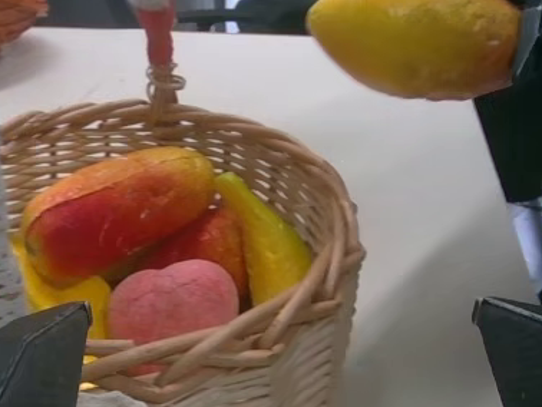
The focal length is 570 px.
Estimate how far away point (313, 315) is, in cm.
17.5
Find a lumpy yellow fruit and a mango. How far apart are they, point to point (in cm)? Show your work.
Lumpy yellow fruit: at (417, 35), depth ≈ 20.5 cm
Mango: at (115, 207), depth ≈ 24.7 cm
Offset across the image ≈ 13.2 cm
Depth offset = 24.7 - 20.5 = 4.2 cm
Total distance = √(offset across the image² + depth offset²) = √(13.2² + 4.2²) = 13.9 cm
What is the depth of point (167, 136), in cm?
30.3
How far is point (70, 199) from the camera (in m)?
0.24
